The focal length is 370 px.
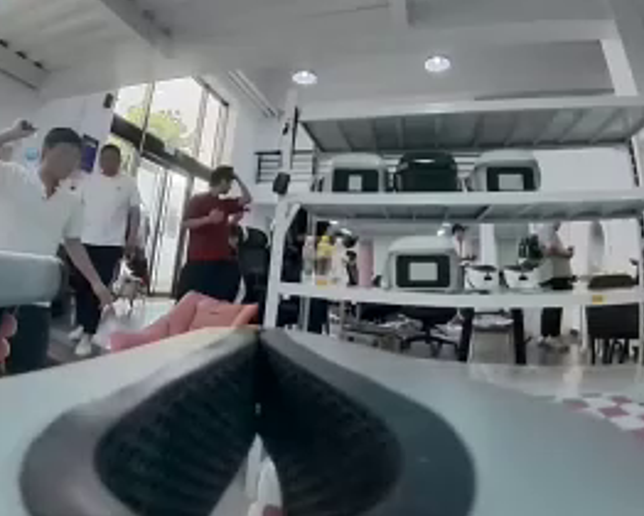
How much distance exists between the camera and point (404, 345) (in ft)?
15.74

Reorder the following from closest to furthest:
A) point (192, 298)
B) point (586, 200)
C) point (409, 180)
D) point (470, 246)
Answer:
point (586, 200)
point (409, 180)
point (192, 298)
point (470, 246)

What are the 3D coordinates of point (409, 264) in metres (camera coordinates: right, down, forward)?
(0.392, 0.034, 1.719)

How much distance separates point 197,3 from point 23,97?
255.5 cm

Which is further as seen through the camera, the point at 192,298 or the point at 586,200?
the point at 192,298

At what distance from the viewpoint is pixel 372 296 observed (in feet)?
5.44

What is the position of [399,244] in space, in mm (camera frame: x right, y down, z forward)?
(357, -56, 1747)

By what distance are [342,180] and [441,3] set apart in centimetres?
153.1

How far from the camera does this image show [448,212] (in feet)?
6.53

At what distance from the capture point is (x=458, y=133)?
76.95 inches

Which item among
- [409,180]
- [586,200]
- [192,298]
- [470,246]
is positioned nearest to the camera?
[586,200]

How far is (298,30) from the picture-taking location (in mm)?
2439

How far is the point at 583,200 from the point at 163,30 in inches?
124.88

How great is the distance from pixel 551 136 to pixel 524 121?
1.137 ft

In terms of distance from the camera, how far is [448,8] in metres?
2.12

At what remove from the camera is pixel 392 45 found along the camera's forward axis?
2.36 meters

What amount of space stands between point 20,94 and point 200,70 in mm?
2274

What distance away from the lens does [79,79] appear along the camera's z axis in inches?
118.38

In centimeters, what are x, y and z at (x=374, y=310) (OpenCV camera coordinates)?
(67.7, 68.4, 496.0)

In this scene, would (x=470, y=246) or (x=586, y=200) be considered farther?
(x=470, y=246)

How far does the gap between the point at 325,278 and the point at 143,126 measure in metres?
4.76

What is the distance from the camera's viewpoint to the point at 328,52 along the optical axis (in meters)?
2.48

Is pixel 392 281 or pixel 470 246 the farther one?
pixel 470 246
